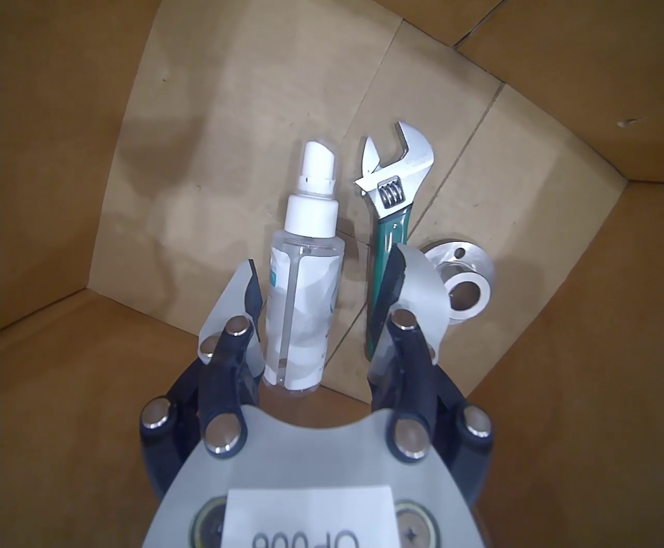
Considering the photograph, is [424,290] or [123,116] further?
[123,116]

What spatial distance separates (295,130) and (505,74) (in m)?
0.116

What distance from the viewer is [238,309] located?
0.091 meters

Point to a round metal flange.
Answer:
(467,286)

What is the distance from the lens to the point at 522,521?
0.119 meters

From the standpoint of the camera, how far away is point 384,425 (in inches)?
2.43

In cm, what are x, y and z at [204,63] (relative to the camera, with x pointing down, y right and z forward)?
(-10.8, -6.4, 12.6)

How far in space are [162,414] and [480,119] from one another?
0.193 m

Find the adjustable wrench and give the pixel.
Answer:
(394, 192)

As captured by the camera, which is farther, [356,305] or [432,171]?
[356,305]

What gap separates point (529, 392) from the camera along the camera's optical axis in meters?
0.151

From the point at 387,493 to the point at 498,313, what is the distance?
165mm

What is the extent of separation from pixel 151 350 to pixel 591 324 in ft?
0.875

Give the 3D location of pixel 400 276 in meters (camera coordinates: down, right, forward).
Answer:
(0.005, 0.031, 0.101)

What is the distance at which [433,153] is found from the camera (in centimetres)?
13.9

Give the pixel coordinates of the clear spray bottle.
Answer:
(303, 291)

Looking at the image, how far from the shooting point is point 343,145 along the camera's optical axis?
0.139 metres

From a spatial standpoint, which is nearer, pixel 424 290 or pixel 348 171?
pixel 424 290

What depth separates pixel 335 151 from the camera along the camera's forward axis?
140mm

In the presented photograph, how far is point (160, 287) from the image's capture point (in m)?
0.166
